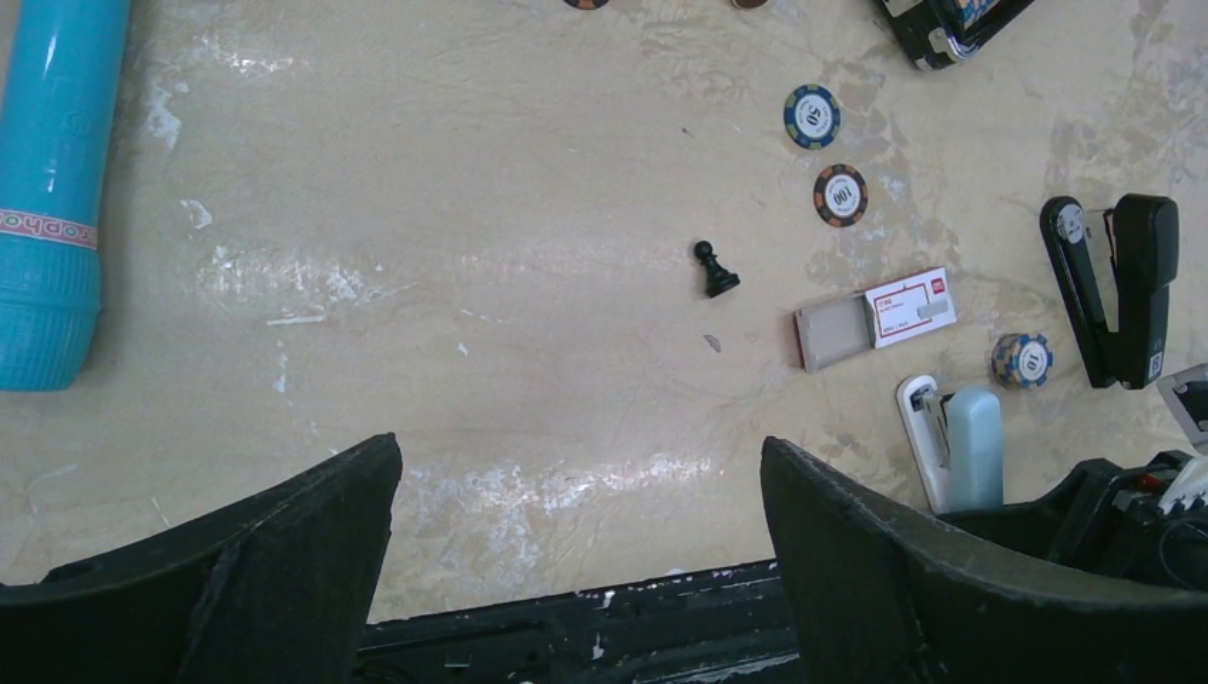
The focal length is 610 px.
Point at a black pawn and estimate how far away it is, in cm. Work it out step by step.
Location: (722, 281)
Edges: (701, 241), (725, 291)
Size in the image = sqrt((725 - 701)**2 + (291 - 241)**2) = 55 px
Physical size ~ 3.3 cm
Distance from the camera = focal length * physical size / size in the image = 610 * 3.3 / 55 = 36.6 cm
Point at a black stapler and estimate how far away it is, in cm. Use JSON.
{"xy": [1121, 355], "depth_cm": 44.6}
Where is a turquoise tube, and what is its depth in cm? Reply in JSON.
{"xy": [64, 63], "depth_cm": 24.3}
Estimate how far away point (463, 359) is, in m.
0.326
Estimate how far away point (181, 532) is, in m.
0.087
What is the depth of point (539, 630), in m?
0.342
